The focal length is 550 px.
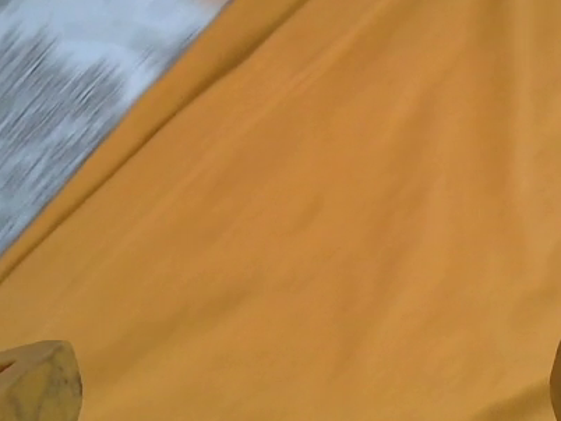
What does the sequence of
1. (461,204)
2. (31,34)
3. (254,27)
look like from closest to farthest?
1. (31,34)
2. (254,27)
3. (461,204)

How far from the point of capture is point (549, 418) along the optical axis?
285 mm

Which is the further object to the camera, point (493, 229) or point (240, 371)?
point (493, 229)

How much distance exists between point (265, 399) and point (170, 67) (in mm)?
135

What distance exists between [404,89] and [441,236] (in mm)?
68

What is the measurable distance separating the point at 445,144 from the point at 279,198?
78 mm

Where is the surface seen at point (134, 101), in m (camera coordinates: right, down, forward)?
(-0.050, -0.038, 0.187)

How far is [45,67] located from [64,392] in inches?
4.64

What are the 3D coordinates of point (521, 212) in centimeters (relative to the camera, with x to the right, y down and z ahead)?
(11.4, 0.1, 25.6)

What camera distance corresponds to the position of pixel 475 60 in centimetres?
22.9

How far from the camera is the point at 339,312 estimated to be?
0.233 meters

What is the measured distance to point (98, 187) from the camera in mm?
189

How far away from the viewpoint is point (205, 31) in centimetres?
19.0

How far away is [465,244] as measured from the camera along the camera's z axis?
9.77 inches

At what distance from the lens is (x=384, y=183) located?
227 millimetres

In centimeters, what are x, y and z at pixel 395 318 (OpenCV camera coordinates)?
(5.1, 4.7, 24.3)

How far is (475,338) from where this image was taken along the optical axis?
260 millimetres

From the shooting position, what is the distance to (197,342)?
21.3 centimetres

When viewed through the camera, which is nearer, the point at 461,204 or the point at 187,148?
the point at 187,148

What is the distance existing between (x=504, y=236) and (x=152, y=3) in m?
0.184

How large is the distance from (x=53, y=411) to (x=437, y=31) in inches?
7.70

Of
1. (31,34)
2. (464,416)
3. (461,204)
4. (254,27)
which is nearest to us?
(31,34)

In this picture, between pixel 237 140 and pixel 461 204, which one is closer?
pixel 237 140
